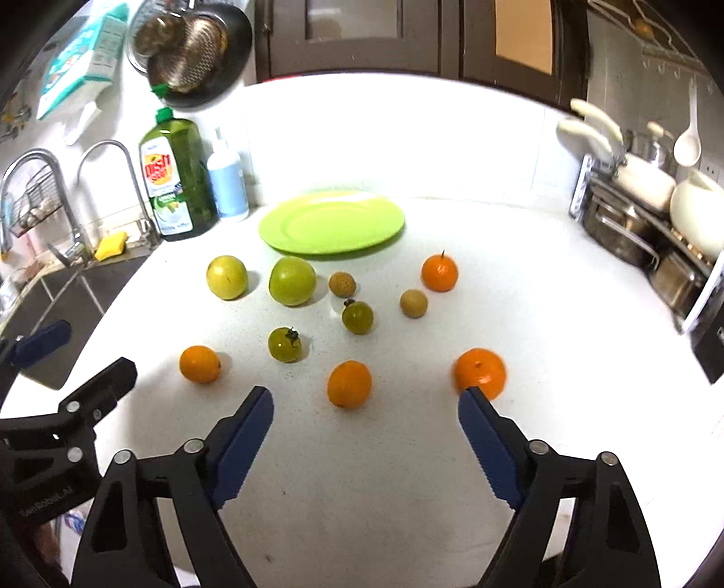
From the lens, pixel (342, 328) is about 0.266 metres away.
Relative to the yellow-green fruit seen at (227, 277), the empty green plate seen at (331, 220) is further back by 0.158 metres.
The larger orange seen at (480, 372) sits 0.186 metres from the camera.
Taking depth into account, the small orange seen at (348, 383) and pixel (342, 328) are 0.084 metres apart.
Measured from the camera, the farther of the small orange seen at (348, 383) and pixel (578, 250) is pixel (578, 250).
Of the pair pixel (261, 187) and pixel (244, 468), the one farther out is pixel (261, 187).
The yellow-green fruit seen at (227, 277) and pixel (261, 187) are 0.302 metres apart.
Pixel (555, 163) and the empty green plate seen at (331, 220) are 0.518 metres apart.
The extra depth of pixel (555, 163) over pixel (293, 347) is 0.232 metres.
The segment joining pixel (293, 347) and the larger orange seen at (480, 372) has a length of 0.146 metres.
